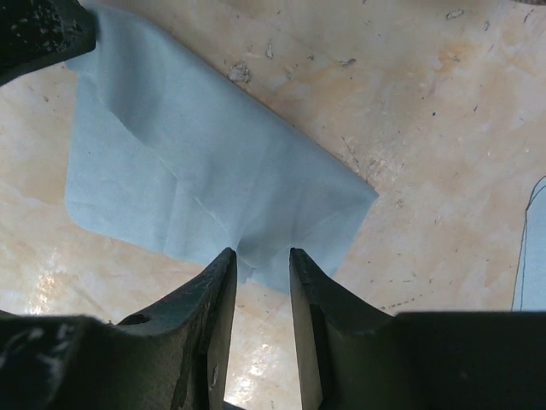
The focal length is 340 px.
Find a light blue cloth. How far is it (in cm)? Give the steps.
Location: (186, 171)
Edges: (76, 104), (349, 246)
Span in pixels = sqrt((349 - 76)^2 + (246 - 104)^2) = 308 px
Real span: about 13.6 cm
Depth = focal length * real span / span in pixels = 340 * 13.6 / 308 = 15.0 cm
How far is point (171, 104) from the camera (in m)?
0.136
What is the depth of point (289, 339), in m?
0.177
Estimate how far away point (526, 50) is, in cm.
12.8
